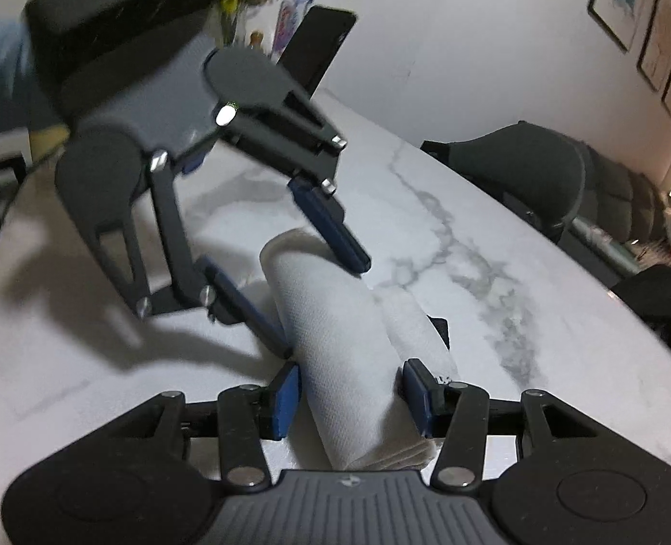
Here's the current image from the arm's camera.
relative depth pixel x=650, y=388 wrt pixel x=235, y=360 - 3.3 cm.
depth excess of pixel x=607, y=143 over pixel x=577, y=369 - 131.8 cm.
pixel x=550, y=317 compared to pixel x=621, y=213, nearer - Pixel x=550, y=317.
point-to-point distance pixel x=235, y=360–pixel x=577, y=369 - 24.7 cm.
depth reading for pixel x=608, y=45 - 106.1 cm.
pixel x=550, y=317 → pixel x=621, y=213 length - 190.0 cm.
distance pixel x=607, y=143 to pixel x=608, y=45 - 65.8 cm.
